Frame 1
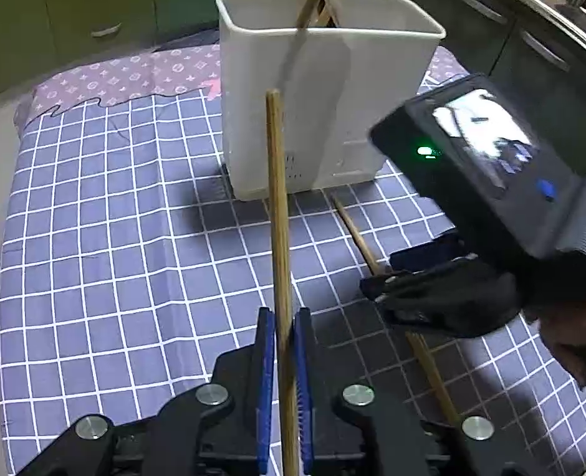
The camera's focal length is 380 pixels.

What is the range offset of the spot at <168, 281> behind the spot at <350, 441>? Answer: 201 millimetres
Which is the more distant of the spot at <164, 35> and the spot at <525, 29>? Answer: the spot at <164, 35>
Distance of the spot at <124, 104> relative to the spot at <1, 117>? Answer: 1516 millimetres
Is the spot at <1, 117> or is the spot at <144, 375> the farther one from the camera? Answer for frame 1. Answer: the spot at <1, 117>
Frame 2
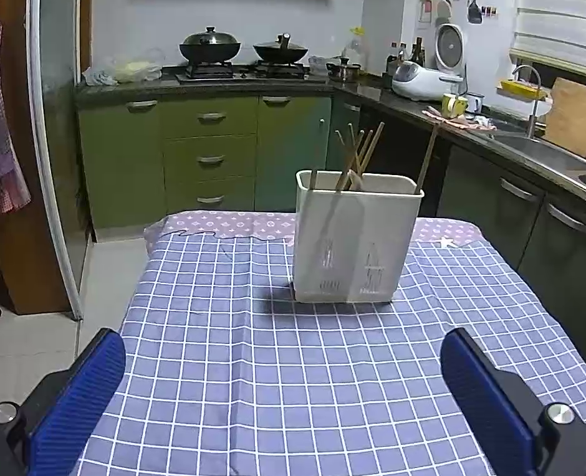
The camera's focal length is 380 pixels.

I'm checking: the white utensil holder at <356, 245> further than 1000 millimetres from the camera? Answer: no
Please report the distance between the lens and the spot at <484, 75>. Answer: 1587 millimetres
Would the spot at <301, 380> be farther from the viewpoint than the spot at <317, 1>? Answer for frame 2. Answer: no
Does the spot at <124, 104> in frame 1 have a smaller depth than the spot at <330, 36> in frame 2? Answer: yes
